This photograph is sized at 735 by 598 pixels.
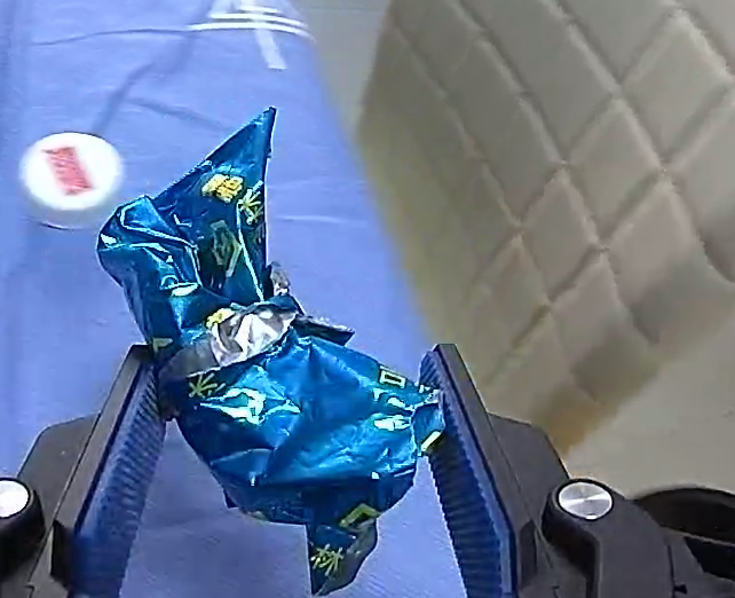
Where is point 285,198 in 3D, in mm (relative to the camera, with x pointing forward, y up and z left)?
(284, 41, 33)

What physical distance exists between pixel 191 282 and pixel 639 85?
31.8 centimetres

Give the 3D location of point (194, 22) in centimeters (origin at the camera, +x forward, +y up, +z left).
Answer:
(32.8, 13.8, 8.6)

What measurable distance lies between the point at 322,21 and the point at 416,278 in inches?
46.91

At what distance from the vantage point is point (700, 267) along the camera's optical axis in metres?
0.324

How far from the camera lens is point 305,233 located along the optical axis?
0.911 feet

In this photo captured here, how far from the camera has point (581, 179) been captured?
15.98 inches

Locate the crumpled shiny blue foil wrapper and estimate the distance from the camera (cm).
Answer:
(271,347), 11.0 cm

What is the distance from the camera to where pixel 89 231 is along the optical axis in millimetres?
251

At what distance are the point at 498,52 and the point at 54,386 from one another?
1.219ft

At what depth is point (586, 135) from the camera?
0.397 metres

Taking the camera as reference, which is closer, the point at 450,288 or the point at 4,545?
the point at 4,545

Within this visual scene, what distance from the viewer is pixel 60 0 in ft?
1.035

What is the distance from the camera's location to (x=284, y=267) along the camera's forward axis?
267mm

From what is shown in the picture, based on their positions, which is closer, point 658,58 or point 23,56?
point 23,56

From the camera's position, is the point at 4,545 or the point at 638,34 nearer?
the point at 4,545

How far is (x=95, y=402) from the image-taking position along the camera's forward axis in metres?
0.219

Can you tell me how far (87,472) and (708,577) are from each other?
78 mm
